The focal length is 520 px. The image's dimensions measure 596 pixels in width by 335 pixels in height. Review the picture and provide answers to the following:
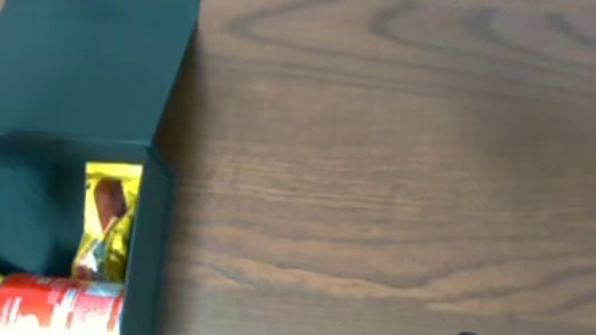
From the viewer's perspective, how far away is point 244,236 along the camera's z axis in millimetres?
442

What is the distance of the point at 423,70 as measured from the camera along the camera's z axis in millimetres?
490

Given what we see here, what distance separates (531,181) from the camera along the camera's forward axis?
0.461 meters

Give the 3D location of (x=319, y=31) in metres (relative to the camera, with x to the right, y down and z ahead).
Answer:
(0.019, -0.130, 0.501)

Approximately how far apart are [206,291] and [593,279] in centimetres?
31.9

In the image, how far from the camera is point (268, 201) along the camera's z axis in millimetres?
451

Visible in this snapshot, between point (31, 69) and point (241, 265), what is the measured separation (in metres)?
0.249

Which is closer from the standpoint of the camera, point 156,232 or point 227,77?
point 156,232

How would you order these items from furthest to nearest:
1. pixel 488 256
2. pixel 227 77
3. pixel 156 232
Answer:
pixel 227 77, pixel 488 256, pixel 156 232

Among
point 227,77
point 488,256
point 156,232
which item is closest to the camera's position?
point 156,232

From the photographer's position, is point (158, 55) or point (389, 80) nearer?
point (158, 55)

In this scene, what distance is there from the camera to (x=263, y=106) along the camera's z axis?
18.79 inches

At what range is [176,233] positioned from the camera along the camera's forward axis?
441 millimetres

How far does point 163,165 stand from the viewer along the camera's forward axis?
0.424m

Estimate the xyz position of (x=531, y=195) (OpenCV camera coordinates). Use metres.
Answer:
(0.199, 0.024, 0.457)

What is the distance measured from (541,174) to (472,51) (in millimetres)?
128

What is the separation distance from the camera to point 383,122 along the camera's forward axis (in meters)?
0.475

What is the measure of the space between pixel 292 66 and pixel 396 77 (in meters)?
0.096

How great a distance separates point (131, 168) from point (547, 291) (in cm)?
35.8

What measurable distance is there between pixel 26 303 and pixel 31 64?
20.9cm

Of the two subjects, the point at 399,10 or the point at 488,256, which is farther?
the point at 399,10

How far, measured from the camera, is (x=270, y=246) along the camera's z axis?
44.0 cm

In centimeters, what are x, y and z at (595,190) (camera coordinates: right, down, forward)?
(25.3, 2.0, 46.0)
